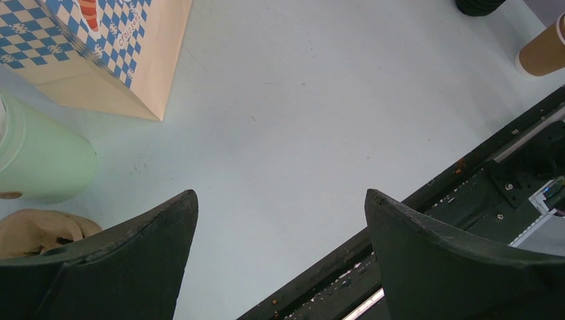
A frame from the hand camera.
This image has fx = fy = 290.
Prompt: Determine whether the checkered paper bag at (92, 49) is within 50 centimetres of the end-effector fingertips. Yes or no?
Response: Yes

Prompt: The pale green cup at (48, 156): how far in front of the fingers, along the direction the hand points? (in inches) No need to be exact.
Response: 5 inches forward.

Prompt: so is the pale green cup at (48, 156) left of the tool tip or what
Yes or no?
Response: Yes

